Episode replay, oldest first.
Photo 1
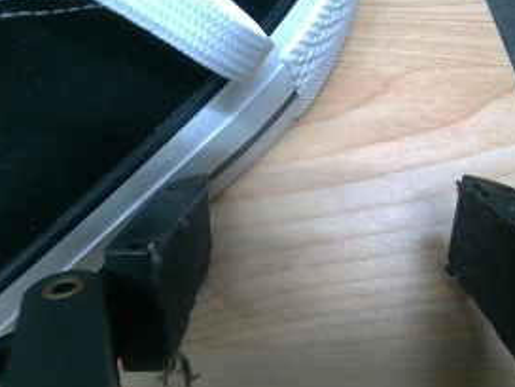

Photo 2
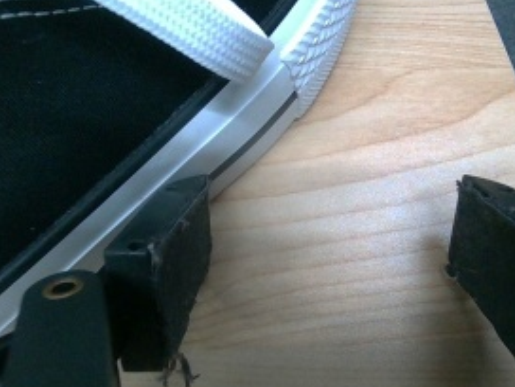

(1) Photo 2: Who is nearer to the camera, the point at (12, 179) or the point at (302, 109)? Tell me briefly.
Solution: Looks like the point at (12, 179).
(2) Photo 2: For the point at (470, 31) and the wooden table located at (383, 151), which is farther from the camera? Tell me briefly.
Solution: It's the point at (470, 31).
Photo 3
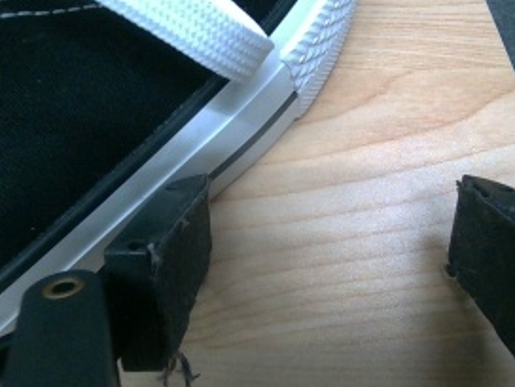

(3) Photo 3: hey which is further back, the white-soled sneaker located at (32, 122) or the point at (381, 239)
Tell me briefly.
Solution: The point at (381, 239) is farther.
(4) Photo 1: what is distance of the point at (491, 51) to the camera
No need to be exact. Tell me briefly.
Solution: The depth is 137 millimeters.
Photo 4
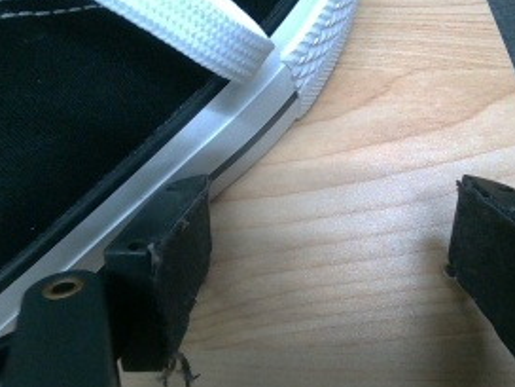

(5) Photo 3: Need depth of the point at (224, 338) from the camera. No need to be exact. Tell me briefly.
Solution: It's roughly 99 millimeters from the lens.
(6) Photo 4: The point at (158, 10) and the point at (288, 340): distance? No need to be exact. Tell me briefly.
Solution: The distance is about 75 millimeters.
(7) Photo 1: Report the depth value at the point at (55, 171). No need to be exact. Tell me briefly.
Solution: It's about 81 millimeters away.
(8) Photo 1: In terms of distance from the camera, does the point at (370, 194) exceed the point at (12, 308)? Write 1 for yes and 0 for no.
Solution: 1
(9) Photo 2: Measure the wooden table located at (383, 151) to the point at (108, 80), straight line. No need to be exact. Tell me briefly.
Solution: 77 millimeters
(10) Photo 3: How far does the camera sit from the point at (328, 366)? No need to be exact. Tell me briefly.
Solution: 94 millimeters or so.
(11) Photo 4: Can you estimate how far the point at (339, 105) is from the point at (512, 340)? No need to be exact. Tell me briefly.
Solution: I get 83 millimeters.
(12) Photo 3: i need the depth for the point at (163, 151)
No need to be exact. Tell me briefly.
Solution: It's 92 millimeters away.
